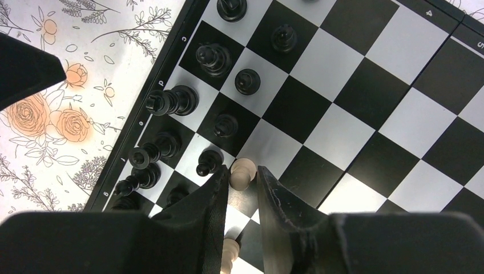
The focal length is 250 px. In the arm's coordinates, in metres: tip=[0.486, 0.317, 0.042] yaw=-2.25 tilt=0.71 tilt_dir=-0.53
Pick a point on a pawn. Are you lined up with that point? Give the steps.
Pawn: at (244, 168)
Where the gripper would land if it went straight down: (243, 170)
Gap right in the picture: about 0.000 m
Gap up in the picture: about 0.000 m
Picture right, in the arm's axes = (cos(yaw), sin(yaw)) = (cos(-2.25), sin(-2.25)) = (-0.628, -0.778)
Picture up, in the arm's axes = (-sin(yaw), cos(yaw)) = (0.778, -0.628)
Move = gap right * picture right + gap up * picture up = 0.000 * (-0.628, -0.778) + 0.000 * (0.778, -0.628) = (0.000, 0.000) m
New position = tip + move = (0.486, 0.317) + (0.000, 0.000) = (0.486, 0.317) m
Length of the move = sqrt(0.000^2 + 0.000^2) = 0.000 m
Lined up (within 0.02 m)? 0.000 < 0.02, so yes
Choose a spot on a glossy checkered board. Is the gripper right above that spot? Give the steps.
Glossy checkered board: at (360, 119)
Where the gripper would land if it went straight down: (243, 170)
Gap right in the picture: about 0.070 m
Gap up in the picture: about 0.030 m
Picture right, in the arm's axes = (cos(yaw), sin(yaw)) = (cos(-2.25), sin(-2.25)) = (-0.628, -0.778)
Picture up, in the arm's axes = (-sin(yaw), cos(yaw)) = (0.778, -0.628)
Move = gap right * picture right + gap up * picture up = 0.070 * (-0.628, -0.778) + 0.030 * (0.778, -0.628) = (-0.021, -0.073) m
New position = tip + move = (0.486, 0.317) + (-0.021, -0.073) = (0.465, 0.244) m
Length of the move = sqrt((-0.021)^2 + (-0.073)^2) = 0.076 m
Lined up (within 0.02 m)? 0.076 >= 0.02, so no
